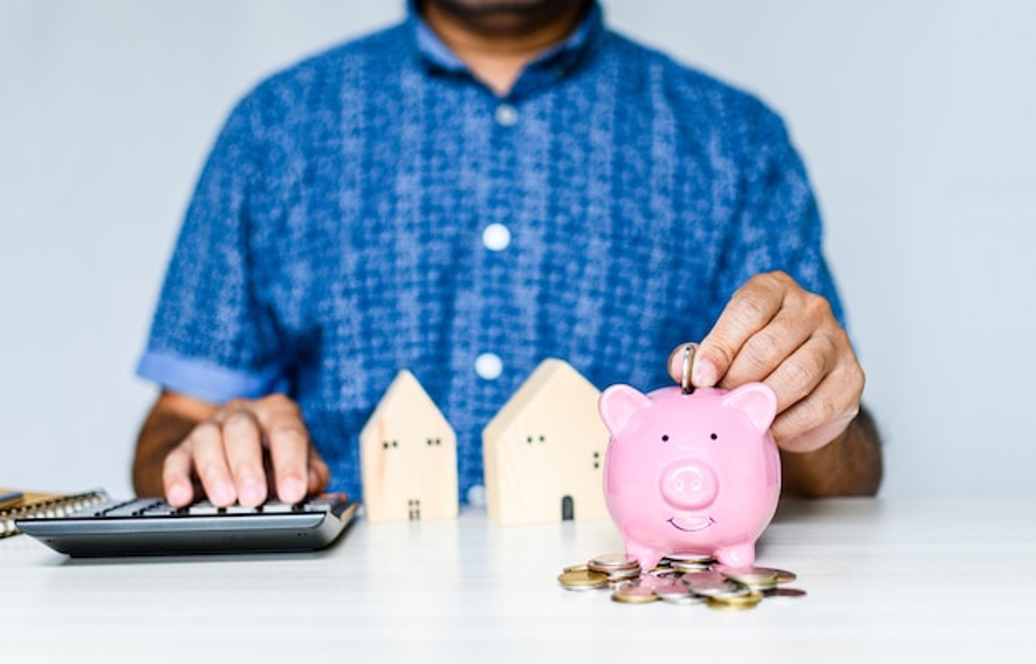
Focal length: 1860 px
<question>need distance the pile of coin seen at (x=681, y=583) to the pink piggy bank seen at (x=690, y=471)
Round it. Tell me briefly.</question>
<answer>Best guess: 6 centimeters.</answer>
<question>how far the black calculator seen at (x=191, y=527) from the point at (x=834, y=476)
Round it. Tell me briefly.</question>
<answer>roughly 49 centimeters</answer>
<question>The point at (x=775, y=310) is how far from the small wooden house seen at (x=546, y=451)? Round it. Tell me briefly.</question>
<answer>Somewhere around 16 centimeters.</answer>
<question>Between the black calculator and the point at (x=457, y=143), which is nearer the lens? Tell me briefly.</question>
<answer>Should be the black calculator.</answer>
